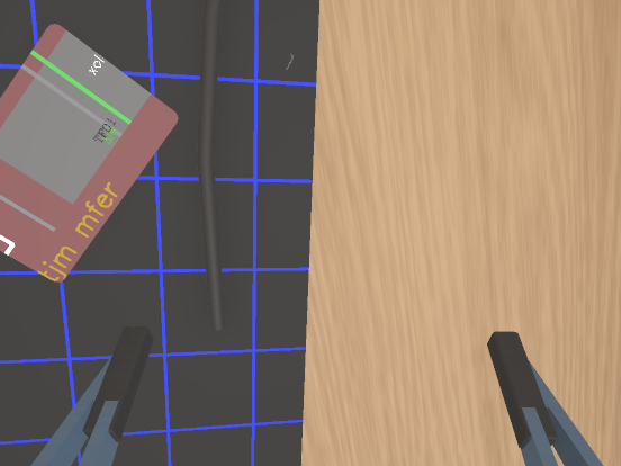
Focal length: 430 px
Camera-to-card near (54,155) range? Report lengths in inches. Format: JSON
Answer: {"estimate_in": 6.6}
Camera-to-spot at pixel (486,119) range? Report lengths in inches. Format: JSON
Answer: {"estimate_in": 7.5}
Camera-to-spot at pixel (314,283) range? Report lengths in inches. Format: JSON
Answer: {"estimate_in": 7.8}
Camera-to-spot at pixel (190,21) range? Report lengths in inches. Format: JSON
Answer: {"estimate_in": 6.4}
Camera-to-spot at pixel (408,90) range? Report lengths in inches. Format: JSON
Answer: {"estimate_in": 7.2}
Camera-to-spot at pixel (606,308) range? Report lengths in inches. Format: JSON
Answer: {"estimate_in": 8.9}
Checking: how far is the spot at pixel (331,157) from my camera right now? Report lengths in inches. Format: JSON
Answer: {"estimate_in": 7.3}
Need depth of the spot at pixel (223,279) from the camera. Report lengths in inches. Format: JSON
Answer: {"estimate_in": 7.5}
